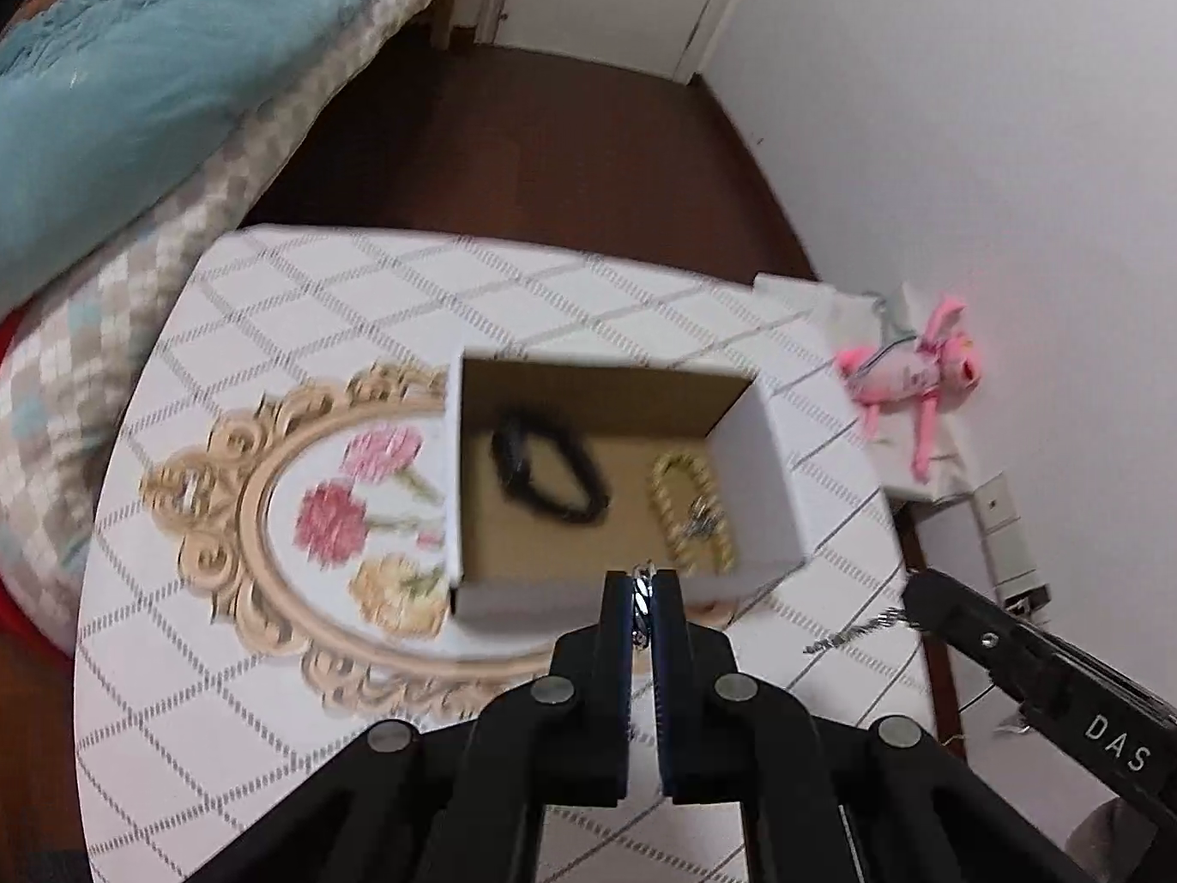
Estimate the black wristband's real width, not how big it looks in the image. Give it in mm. 74 mm.
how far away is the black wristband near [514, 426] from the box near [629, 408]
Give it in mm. 70 mm.
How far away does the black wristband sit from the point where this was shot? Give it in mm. 284 mm.
